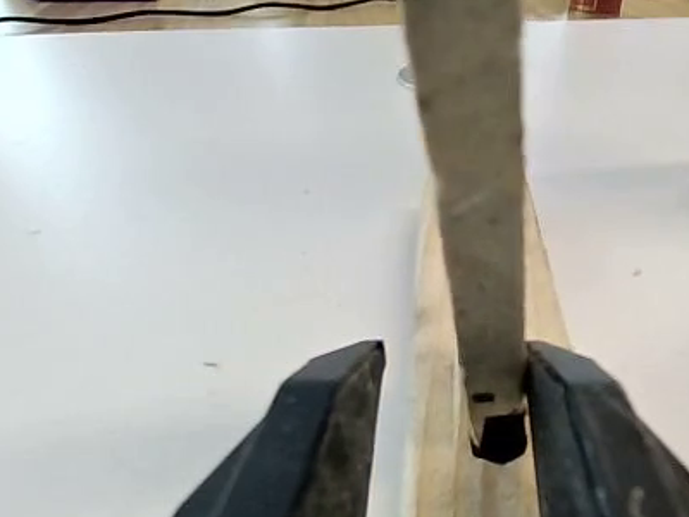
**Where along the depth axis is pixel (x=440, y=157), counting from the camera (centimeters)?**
6.2 centimeters

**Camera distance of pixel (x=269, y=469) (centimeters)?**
6.2 centimeters

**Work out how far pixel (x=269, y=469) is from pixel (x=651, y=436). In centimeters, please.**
4.9 centimeters

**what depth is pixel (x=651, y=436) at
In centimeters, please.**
6.1 centimeters

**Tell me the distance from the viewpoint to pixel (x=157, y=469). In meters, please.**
0.129 meters

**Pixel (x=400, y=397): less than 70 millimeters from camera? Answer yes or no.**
No

